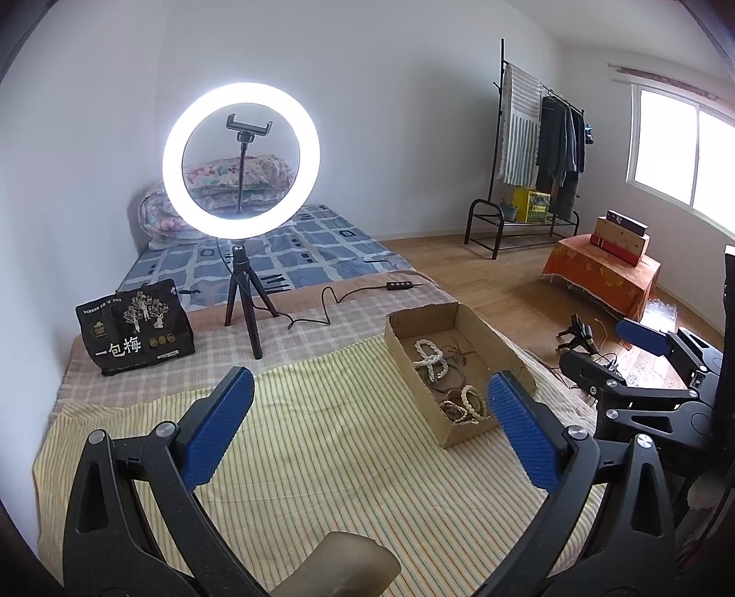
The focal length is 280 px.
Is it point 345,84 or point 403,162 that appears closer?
point 345,84

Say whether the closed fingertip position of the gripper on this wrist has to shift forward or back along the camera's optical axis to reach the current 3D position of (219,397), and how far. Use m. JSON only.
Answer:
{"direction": "back", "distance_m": 0.044}

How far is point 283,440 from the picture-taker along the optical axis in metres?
0.333

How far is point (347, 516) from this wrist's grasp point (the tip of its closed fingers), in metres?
0.254

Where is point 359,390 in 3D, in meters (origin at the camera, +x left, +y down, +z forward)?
(0.014, 0.158, 0.425)

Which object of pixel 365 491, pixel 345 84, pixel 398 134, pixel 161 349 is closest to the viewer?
pixel 365 491

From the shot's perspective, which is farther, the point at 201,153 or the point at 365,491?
the point at 201,153

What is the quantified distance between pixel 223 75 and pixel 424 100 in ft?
4.312

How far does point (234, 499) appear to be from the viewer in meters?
0.242

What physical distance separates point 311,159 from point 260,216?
124mm

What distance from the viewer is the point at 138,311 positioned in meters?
0.384

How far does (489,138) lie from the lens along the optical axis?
197.4 centimetres

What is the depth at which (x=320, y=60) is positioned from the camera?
1.249m

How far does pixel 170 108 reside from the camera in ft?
3.326

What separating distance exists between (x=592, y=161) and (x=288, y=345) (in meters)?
3.217

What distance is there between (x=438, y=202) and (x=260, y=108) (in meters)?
1.923

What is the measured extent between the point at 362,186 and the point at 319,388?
1.597 metres

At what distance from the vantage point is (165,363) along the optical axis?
42.5 cm

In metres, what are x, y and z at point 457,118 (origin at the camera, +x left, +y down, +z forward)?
(-0.673, -1.298, 1.782)

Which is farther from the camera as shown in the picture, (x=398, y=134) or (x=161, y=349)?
(x=398, y=134)

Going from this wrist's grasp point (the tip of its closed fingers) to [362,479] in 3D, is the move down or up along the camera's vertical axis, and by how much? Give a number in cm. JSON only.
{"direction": "down", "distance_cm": 19.9}

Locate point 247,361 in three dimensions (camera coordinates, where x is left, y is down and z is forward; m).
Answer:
(0.218, 0.129, 0.465)

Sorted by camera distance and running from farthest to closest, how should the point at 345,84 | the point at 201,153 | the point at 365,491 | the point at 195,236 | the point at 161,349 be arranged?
the point at 345,84
the point at 201,153
the point at 195,236
the point at 161,349
the point at 365,491

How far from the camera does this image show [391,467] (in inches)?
12.15

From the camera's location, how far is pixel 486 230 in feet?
7.610

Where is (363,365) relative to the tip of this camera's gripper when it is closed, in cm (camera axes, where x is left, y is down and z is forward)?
(0.9, 9.6, 34.5)

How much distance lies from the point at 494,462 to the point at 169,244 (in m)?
1.274
